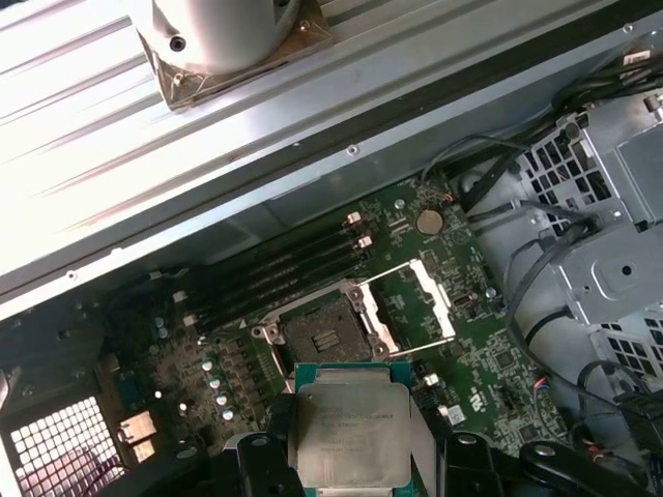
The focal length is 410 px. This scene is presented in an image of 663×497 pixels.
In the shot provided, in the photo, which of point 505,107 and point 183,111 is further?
point 183,111

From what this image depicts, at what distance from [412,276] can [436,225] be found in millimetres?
45

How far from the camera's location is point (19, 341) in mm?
209

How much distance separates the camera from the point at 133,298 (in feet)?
1.047

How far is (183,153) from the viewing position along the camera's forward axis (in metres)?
0.362

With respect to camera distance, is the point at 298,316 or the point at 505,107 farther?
the point at 298,316

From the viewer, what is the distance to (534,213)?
0.340 m

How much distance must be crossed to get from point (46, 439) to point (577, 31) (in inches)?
13.82

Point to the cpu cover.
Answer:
[434, 300]

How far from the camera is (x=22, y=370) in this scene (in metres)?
0.211

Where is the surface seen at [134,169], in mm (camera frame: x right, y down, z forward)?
(-173, -74, 363)

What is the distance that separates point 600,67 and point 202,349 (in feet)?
1.113

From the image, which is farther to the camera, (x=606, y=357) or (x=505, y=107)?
(x=606, y=357)

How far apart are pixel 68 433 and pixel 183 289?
12.0cm

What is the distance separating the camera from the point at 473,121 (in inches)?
10.10

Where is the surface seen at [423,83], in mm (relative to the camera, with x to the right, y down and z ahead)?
(82, -149, 358)

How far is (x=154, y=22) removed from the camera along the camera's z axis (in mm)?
314

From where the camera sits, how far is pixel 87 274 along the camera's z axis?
0.184m
